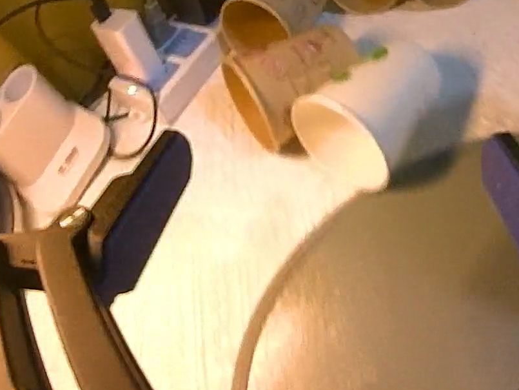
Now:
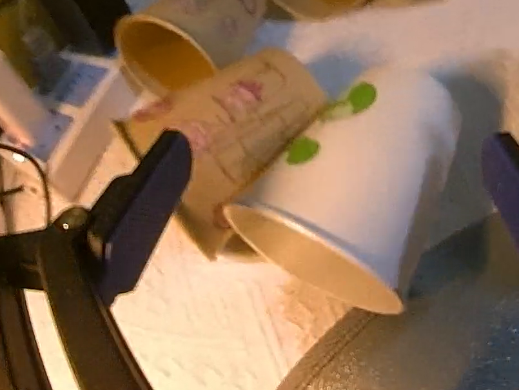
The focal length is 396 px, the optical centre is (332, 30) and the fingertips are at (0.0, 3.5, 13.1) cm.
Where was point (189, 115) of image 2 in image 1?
[275, 56]
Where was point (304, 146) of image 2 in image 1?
[343, 74]
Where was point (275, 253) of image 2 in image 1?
[316, 148]
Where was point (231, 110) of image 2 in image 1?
[301, 55]
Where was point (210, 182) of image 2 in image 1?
[285, 94]
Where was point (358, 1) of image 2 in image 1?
[390, 4]
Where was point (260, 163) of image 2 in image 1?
[316, 86]
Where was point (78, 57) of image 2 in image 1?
[182, 25]
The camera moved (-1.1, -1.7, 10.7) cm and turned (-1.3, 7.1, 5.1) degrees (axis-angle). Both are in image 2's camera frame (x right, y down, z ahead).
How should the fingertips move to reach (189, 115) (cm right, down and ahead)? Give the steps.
In image 1: (275, 56)
Lens distortion: too large to triangulate
Estimated depth ≈ 14.0 cm
Right of the camera ≈ -5.4 cm
Down from the camera ≈ 3.2 cm
Offset = (right, down, depth) - fingertips = (-5.4, 3.2, 14.0) - (0.0, 3.5, 13.1) = (-5.4, -0.3, 0.9) cm
Would the fingertips close on that exact spot? no
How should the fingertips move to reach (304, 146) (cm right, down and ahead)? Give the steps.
In image 1: (343, 74)
Lens distortion: small
With the camera's turn undone = (343, 74) rotated by (1.3, -7.1, -5.1) degrees = (297, 66)
Shift in y = 66 - 146 = -80 px
Pixels from centre = 66 - 30 = 36 px
Depth = (focal length · move down - pixels from centre · move ahead) / shift = (396 · (-1.7) - 36 · 10.7) / (-80) = (-673.2 - 385.2) / (-80) = -1058.4 / (-80) = 13.2 cm
Right of the camera = (x - centre x) · depth / focal length = (304 - 332) · 13.2 / 396 = -0.9 cm
Down from the camera = (y - centre y) · depth / focal length = (146 - 30) · 13.2 / 396 = 3.9 cm
Offset = (right, down, depth) - fingertips = (-0.9, 3.9, 13.2) - (0.0, 3.5, 13.1) = (-0.9, 0.4, 0.1) cm
Would the fingertips close on that exact spot? yes
